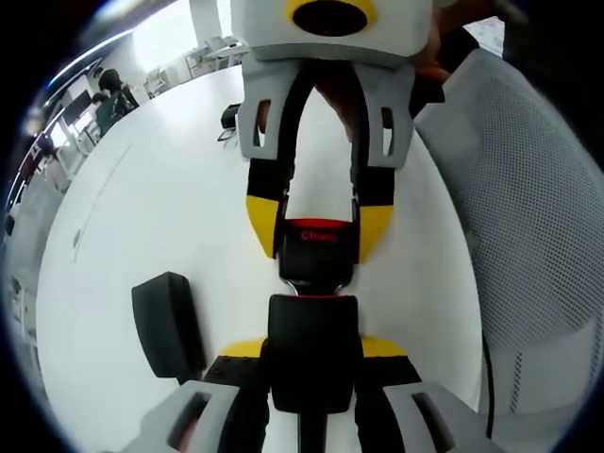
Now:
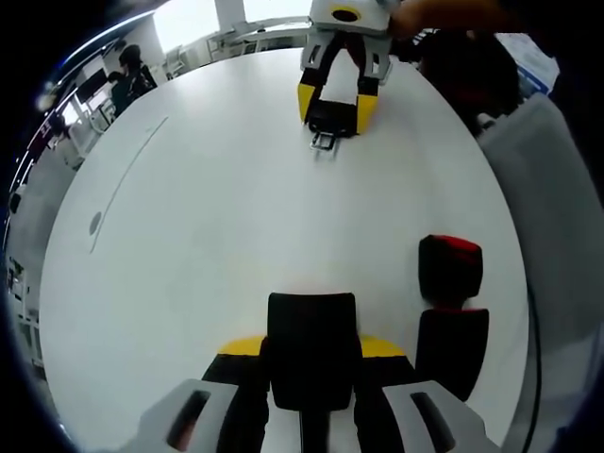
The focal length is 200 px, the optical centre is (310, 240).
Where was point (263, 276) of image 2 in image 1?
[167, 256]
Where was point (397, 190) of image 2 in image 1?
hidden
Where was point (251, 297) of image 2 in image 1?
[159, 274]
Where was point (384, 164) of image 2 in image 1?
hidden
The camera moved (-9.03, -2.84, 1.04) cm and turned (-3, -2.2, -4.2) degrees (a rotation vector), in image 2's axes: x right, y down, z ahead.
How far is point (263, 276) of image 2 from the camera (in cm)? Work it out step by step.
In image 1: (167, 256)
Lens distortion: too large to triangulate
Depth ≈ 14.3 cm
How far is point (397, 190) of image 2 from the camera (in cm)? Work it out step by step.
In image 1: hidden, so can't triangulate
Depth ≈ 16.9 cm
